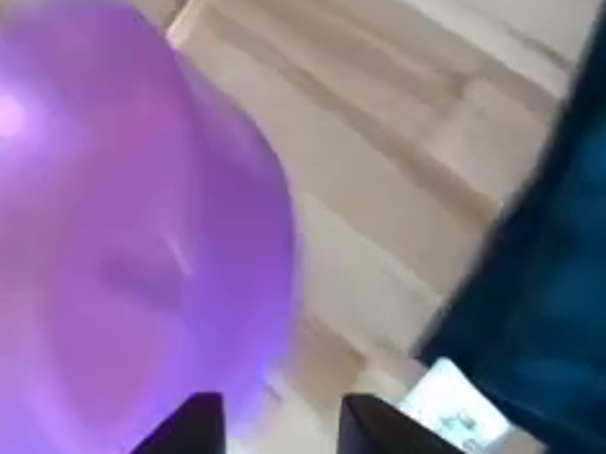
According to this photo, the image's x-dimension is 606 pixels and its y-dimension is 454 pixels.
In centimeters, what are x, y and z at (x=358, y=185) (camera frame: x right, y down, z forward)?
(2.2, -1.7, 36.0)

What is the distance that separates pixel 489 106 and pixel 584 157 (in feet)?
0.144

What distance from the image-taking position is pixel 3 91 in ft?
0.641

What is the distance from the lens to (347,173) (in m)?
0.361

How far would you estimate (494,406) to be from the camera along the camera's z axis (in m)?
0.331

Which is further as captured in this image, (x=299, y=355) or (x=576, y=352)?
(x=299, y=355)

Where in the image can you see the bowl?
[78,262]

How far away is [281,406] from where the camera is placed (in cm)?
39.2

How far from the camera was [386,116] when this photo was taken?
13.78 inches

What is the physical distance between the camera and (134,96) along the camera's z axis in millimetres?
183

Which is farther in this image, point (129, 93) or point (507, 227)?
point (507, 227)

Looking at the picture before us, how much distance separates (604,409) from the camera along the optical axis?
1.005ft

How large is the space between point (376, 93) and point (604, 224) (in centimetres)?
10.5

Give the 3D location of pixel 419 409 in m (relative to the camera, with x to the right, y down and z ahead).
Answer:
(0.049, 0.078, 0.357)

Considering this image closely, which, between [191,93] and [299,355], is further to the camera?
[299,355]

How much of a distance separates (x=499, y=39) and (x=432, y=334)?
11.9 cm

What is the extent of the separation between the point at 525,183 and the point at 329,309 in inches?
3.99

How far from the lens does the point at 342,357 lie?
37.3 cm
